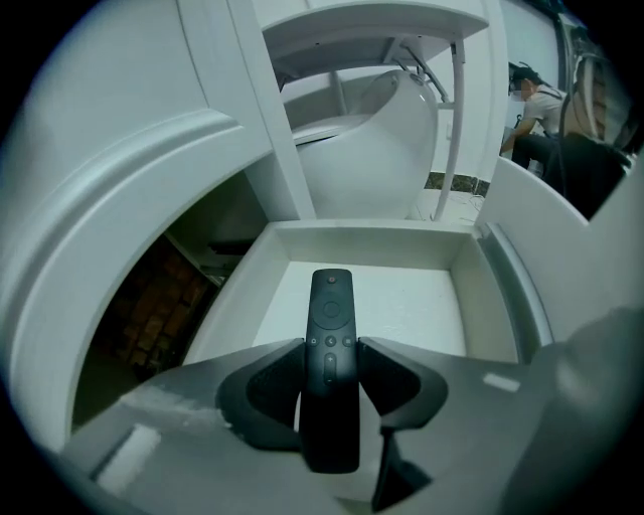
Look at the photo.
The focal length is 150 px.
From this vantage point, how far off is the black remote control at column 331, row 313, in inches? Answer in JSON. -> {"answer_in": 4.5}
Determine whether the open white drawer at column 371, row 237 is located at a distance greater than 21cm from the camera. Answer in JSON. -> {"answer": false}
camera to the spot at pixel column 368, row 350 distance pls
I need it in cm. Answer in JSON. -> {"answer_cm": 9.1}
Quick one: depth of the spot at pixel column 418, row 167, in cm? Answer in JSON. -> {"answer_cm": 41.7}
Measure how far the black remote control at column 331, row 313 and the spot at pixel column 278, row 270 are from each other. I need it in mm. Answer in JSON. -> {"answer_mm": 101}
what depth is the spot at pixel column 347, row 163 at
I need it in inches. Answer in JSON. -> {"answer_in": 14.5}
